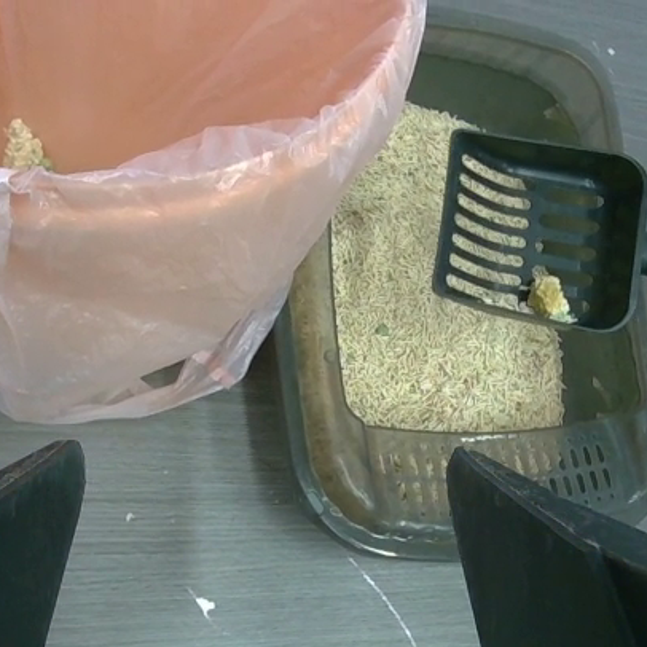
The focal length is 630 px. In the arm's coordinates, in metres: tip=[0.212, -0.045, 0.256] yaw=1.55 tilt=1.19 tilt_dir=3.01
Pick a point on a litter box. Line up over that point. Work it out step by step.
Litter box: pixel (507, 78)
Where the gripper would land: (159, 525)
Gap right in the image ~ 0.225 m
Gap up in the image ~ 0.322 m
Image right, in the arm's axes = (cos(yaw), sin(yaw)) = (cos(1.55), sin(1.55)) = (0.021, 1.000)
Image up, in the arm's axes = (-sin(yaw), cos(yaw)) = (-1.000, 0.021)
Move = gap right * image right + gap up * image up = 0.225 * (0.021, 1.000) + 0.322 * (-1.000, 0.021) = (-0.317, 0.232) m
Goal = tip + move = (0.212, -0.045) + (-0.317, 0.232) = (-0.105, 0.187) m
Distance to move = sqrt((-0.317)**2 + 0.232**2) = 0.393 m
Lined up before the move (within 0.02 m)? 0.393 >= 0.02, so no
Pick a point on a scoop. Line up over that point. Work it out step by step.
Scoop: pixel (536, 211)
Where the gripper would land: (159, 525)
Gap right in the image ~ 0.182 m
Gap up in the image ~ 0.165 m
Image right, in the arm's axes = (cos(yaw), sin(yaw)) = (cos(1.55), sin(1.55)) = (0.021, 1.000)
Image up, in the arm's axes = (-sin(yaw), cos(yaw)) = (-1.000, 0.021)
Move = gap right * image right + gap up * image up = 0.182 * (0.021, 1.000) + 0.165 * (-1.000, 0.021) = (-0.161, 0.185) m
Goal = tip + move = (0.212, -0.045) + (-0.161, 0.185) = (0.051, 0.140) m
Distance to move = sqrt((-0.161)**2 + 0.185**2) = 0.245 m
Lined up before the move (within 0.02 m)? 0.245 >= 0.02, so no
